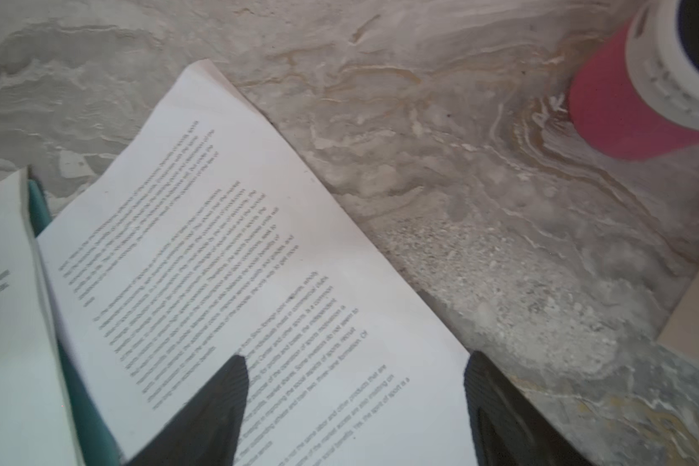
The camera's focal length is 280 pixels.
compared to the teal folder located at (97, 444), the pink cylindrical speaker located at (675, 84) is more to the right in this shot.
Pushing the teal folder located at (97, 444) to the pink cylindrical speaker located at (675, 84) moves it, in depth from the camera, closer
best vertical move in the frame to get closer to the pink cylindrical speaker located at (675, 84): up
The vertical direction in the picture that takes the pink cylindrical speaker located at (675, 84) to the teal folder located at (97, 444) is down.
